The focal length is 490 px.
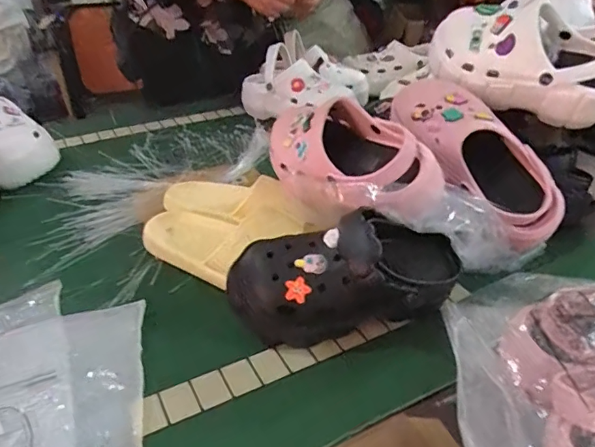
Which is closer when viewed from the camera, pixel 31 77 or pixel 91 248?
pixel 91 248

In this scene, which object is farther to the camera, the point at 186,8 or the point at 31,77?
the point at 31,77

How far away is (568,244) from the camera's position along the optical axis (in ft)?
2.257

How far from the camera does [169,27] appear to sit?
103.0 cm

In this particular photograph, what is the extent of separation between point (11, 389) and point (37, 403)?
1.51 inches

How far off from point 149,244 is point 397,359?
1.140ft

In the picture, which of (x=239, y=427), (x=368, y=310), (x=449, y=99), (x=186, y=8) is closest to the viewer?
(x=239, y=427)

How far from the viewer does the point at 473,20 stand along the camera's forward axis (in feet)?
2.189

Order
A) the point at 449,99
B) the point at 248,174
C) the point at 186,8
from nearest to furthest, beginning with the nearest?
the point at 449,99 → the point at 248,174 → the point at 186,8

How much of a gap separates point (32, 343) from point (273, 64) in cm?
75.7

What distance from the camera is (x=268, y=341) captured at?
514mm

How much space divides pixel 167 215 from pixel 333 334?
1.053 ft

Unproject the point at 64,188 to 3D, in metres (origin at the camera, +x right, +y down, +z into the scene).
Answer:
(-0.379, -0.057, 0.798)

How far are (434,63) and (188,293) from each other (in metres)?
0.471

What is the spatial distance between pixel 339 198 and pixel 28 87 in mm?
2341

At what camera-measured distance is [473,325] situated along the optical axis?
493mm

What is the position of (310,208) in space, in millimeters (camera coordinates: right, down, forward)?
(16, -18, 614)

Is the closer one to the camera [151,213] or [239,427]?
[239,427]

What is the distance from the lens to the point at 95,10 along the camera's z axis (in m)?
1.623

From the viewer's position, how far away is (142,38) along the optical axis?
3.496ft

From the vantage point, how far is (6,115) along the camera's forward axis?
80.7cm

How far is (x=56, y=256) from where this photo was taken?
0.655 metres

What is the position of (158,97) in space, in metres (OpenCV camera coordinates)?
(-0.342, -0.312, 1.210)
